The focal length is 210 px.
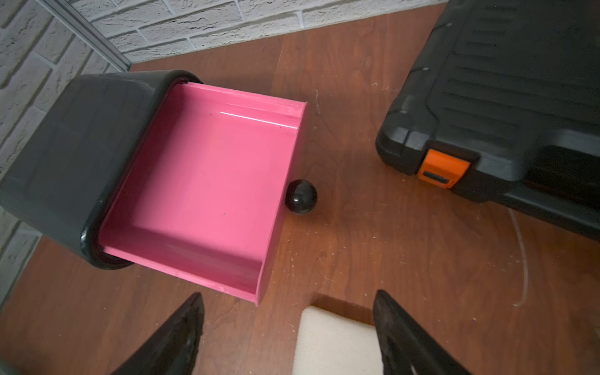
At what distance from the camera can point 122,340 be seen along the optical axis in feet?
1.070

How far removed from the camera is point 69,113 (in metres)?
0.230

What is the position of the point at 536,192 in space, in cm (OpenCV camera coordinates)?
(21.3, 0.7, 18.1)

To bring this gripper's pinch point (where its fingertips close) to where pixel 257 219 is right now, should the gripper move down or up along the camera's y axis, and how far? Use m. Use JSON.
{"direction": "up", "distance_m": 0.020}

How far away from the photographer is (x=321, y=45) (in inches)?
16.19

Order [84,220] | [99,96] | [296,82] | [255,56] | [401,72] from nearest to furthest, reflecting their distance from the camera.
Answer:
[84,220]
[99,96]
[401,72]
[296,82]
[255,56]

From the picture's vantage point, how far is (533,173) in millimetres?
195

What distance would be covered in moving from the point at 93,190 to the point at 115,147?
1.54 inches

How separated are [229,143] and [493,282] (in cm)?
30.2

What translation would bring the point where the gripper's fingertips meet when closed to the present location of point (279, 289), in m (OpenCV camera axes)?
(-0.014, 0.078, 0.181)

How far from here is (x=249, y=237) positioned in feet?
0.634

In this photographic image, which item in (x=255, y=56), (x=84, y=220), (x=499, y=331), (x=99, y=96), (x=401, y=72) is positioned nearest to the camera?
(x=84, y=220)

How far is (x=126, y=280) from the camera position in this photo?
1.187 ft

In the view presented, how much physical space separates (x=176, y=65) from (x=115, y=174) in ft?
1.588

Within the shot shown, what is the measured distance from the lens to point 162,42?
1.824 ft

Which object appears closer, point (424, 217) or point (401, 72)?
point (424, 217)

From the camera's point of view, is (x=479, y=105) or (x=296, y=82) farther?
(x=296, y=82)

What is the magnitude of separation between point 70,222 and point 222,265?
0.422ft

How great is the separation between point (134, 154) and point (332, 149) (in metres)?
0.246

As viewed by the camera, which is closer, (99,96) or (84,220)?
(84,220)

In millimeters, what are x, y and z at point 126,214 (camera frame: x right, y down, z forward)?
(-163, 28, 211)

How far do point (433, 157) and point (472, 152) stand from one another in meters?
0.030

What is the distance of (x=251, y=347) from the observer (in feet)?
0.861

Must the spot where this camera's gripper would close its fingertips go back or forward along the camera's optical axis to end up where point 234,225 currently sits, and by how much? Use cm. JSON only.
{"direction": "forward", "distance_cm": 10.3}

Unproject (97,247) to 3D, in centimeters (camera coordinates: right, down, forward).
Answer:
(-15.9, 4.9, 17.4)

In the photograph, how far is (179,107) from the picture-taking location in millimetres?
237

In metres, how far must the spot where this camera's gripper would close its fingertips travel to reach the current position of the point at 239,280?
0.090
